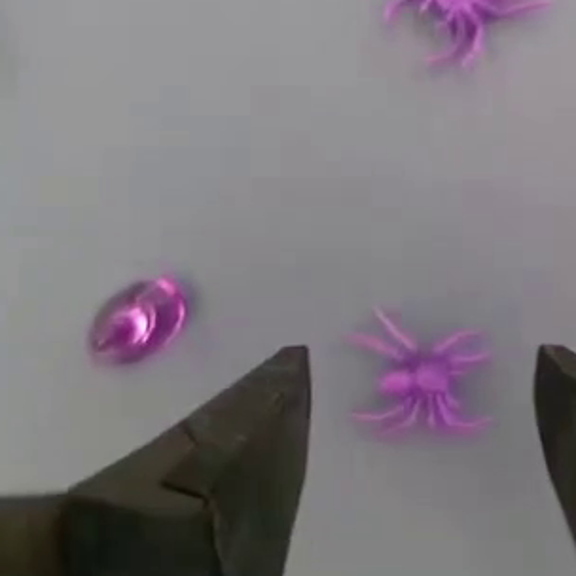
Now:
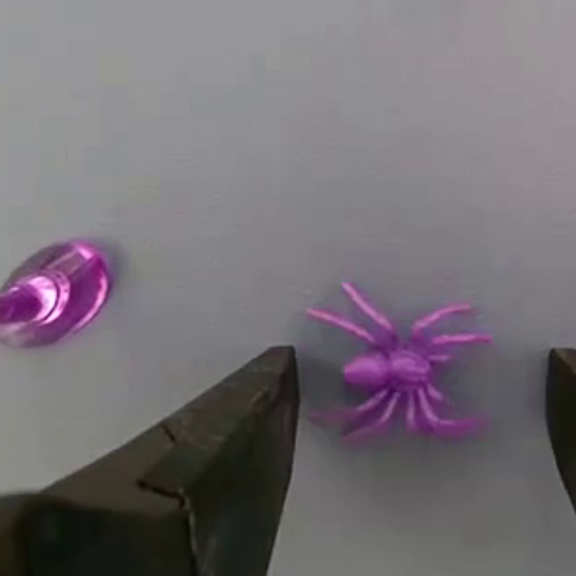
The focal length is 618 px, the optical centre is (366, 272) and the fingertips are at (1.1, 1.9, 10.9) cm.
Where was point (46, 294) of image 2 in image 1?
[139, 322]
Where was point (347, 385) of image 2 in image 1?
[379, 394]
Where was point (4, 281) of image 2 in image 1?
[99, 310]
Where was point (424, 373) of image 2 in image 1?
[443, 384]
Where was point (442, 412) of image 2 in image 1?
[457, 415]
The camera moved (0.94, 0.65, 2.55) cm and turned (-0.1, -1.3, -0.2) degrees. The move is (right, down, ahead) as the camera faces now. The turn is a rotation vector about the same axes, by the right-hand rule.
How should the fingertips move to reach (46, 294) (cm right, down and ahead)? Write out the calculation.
Match in image 1: (139, 322)
Lens distortion: small
With the camera's turn undone = (139, 322) rotated by (0.1, 1.3, 0.2) degrees = (155, 320)
Disparity in x = 155 - 46 = 109 px
Pixels from centre = 155 - 366 = -211 px
Depth = (focal length · move right - pixels from centre · move ahead) / disparity = (618 · 0.94 - (-211) · 2.55) / 109 = (580.92 - (-538.05)) / 109 = 1118.97 / 109 = 10.3 cm
Right of the camera = (x - centre x) · depth / focal length = (46 - 366) · 10.3 / 618 = -5.3 cm
Down from the camera = (y - centre y) · depth / focal length = (294 - 272) · 10.3 / 618 = 0.4 cm
Offset = (right, down, depth) - fingertips = (-5.3, 0.4, 10.3) - (1.1, 1.9, 10.9) = (-6.4, -1.5, -0.6) cm
Would the fingertips close on that exact spot? no
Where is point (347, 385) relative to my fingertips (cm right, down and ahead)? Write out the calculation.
Match in image 1: (379, 394)
Lens distortion: small
With the camera's turn undone = (379, 394) rotated by (0.1, 1.3, 0.2) degrees = (393, 393)
Disparity in x = 393 - 347 = 46 px
Pixels from centre = 393 - 366 = 27 px
Depth = (focal length · move right - pixels from centre · move ahead) / disparity = (618 · 0.94 - 27 · 2.55) / 46 = (580.92 - 68.85) / 46 = 512.07 / 46 = 11.1 cm
Right of the camera = (x - centre x) · depth / focal length = (347 - 366) · 11.1 / 618 = -0.3 cm
Down from the camera = (y - centre y) · depth / focal length = (385 - 272) · 11.1 / 618 = 2.0 cm
Offset = (right, down, depth) - fingertips = (-0.3, 2.0, 11.1) - (1.1, 1.9, 10.9) = (-1.4, 0.1, 0.2) cm
Would the fingertips close on that exact spot? yes
